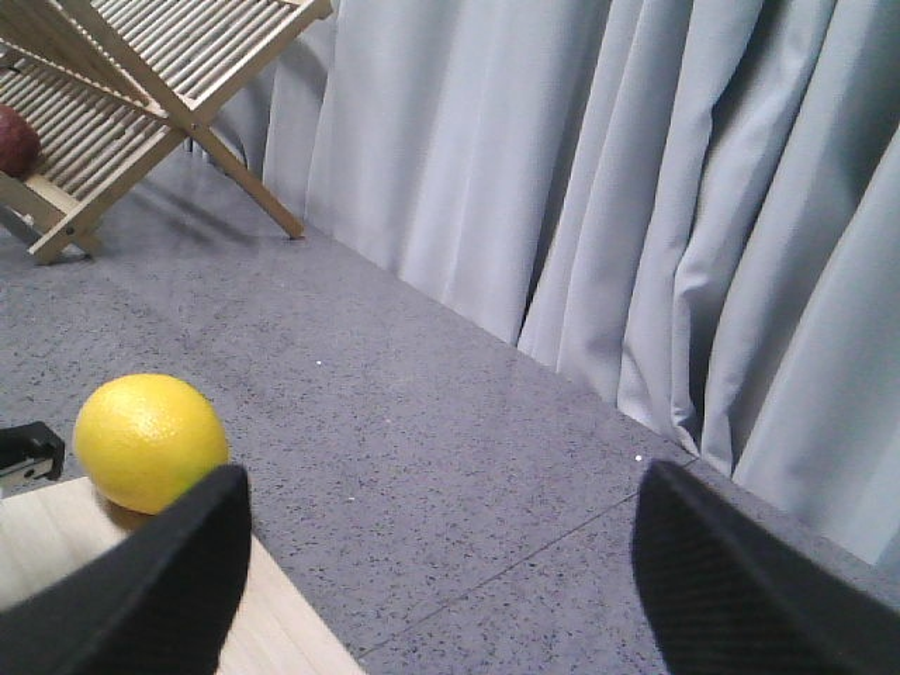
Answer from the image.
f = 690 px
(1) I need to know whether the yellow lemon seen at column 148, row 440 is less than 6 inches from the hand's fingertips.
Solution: No.
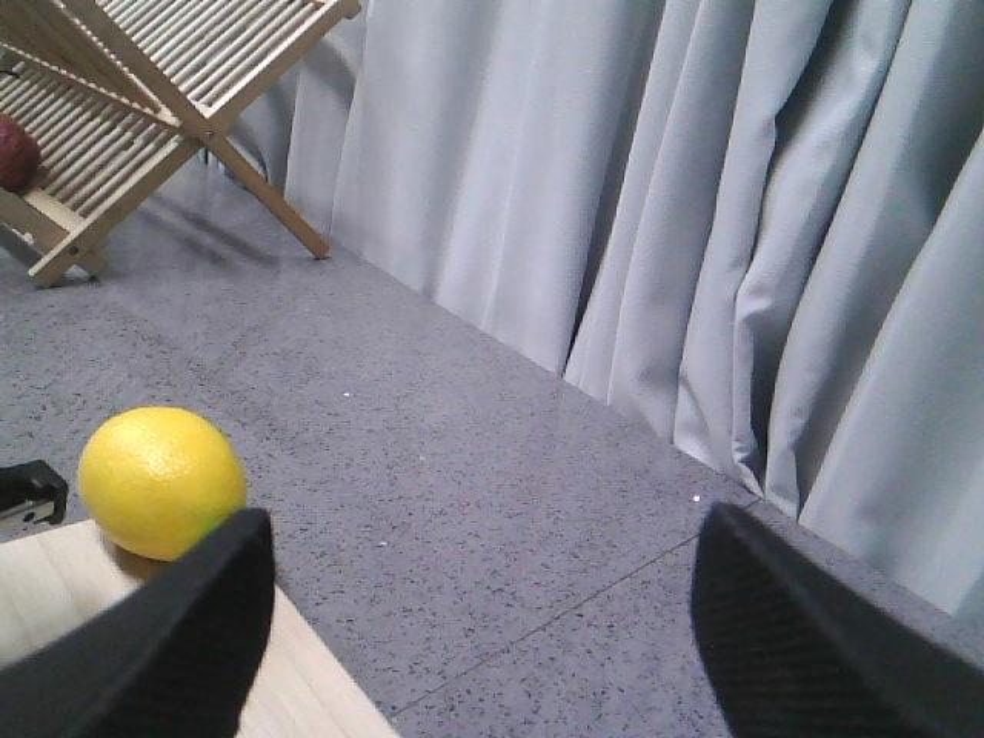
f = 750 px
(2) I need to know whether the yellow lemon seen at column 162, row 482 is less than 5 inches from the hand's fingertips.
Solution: No.
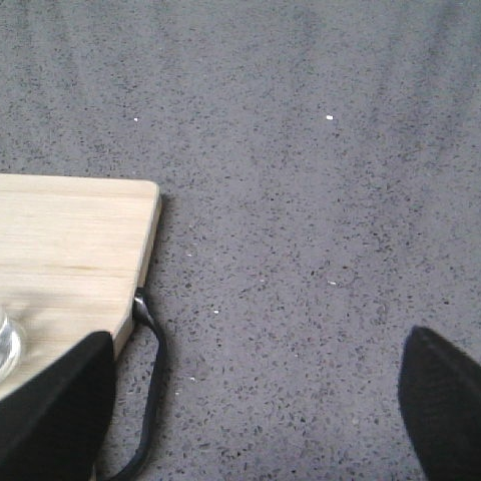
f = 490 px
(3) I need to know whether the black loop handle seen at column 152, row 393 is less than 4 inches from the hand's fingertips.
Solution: No.
